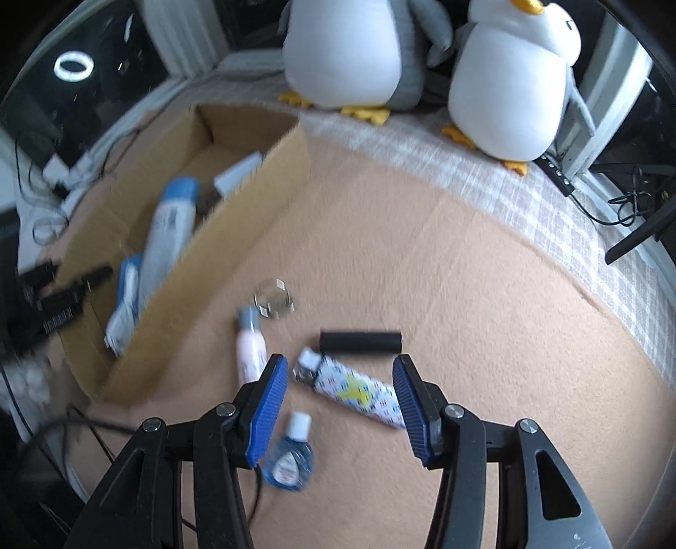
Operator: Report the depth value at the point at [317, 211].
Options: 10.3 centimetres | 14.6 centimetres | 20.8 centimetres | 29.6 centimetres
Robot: 20.8 centimetres
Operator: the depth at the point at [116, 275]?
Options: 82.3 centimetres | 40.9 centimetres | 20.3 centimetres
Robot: 20.3 centimetres
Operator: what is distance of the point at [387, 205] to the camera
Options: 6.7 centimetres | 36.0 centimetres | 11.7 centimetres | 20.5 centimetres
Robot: 20.5 centimetres
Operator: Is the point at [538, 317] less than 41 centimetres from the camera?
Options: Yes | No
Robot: Yes
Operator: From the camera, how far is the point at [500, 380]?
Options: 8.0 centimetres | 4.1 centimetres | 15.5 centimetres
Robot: 15.5 centimetres
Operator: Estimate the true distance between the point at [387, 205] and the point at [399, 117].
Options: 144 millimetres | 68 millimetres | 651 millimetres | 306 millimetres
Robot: 144 millimetres
